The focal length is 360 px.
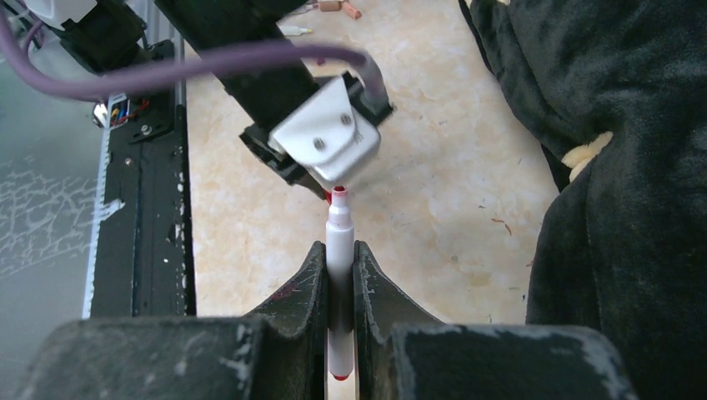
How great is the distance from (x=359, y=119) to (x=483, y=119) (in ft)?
0.78

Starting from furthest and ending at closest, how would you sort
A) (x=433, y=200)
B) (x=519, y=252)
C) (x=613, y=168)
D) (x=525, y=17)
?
(x=433, y=200) > (x=519, y=252) > (x=525, y=17) > (x=613, y=168)

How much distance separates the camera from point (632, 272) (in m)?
0.18

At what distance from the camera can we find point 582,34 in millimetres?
231

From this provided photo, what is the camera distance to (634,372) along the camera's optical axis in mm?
176

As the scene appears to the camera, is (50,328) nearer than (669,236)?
No

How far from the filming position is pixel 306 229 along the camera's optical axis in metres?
0.38

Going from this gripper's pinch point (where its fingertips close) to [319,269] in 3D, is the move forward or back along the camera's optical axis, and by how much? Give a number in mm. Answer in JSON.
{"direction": "back", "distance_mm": 38}

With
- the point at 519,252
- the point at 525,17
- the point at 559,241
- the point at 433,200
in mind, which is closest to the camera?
the point at 559,241

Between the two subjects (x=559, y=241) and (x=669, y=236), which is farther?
(x=559, y=241)

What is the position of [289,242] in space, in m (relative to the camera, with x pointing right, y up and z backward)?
(-0.067, -0.042, -0.379)

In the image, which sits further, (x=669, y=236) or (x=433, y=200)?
(x=433, y=200)

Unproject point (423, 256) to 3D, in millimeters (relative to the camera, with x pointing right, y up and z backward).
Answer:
(65, -50, -337)

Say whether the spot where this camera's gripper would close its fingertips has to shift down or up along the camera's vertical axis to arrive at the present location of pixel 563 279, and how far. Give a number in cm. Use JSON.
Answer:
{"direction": "down", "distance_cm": 2.7}

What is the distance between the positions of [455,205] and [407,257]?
7.0 centimetres

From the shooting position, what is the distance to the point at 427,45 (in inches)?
17.71

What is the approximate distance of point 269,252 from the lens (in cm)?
38.0

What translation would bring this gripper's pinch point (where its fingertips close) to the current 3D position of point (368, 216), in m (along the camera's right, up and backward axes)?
(0.019, 0.006, -0.220)

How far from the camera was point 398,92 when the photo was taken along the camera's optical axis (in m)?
0.43

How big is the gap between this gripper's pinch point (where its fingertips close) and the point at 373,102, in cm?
8.8

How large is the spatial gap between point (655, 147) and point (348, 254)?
0.17m

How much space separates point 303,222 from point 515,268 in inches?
8.28

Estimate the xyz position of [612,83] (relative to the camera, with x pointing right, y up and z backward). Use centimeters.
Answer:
(14.9, 6.8, -20.5)

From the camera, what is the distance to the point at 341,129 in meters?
0.19

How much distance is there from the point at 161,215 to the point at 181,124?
0.14 m

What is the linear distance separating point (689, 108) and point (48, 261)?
2.022 ft

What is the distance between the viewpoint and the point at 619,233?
0.625ft
